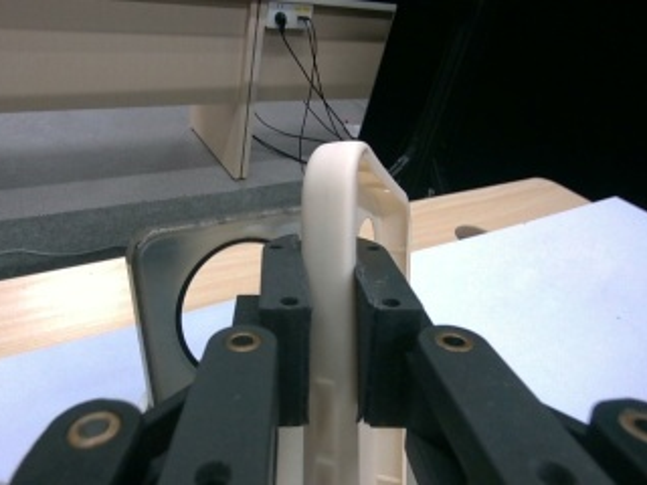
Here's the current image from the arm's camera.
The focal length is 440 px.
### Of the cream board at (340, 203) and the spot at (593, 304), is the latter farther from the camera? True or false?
True.

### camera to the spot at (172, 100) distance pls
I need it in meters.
1.461 meters.

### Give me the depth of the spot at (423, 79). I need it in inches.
55.5 inches.

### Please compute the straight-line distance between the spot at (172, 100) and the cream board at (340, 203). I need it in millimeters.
1539 millimeters.

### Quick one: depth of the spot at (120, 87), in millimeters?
1350 millimeters.

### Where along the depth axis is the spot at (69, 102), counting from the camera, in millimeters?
1301 millimeters.

